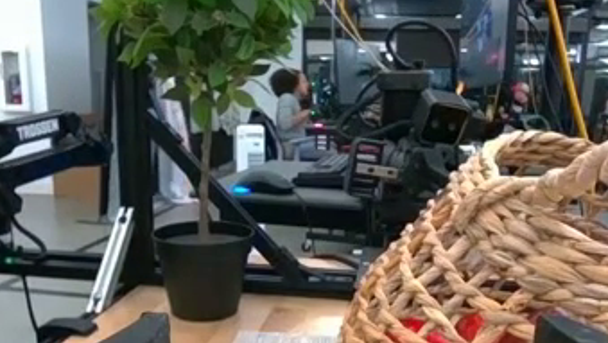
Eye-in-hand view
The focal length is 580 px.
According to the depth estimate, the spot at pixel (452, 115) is 597mm from the camera.
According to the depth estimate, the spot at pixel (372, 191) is 589mm from the camera.
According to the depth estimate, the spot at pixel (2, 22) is 5085mm from the camera.
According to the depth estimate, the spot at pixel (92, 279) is 806mm from the camera.
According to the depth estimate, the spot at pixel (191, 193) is 778mm from the camera.
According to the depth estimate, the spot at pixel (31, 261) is 830mm from the camera.
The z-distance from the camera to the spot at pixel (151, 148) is 752mm.
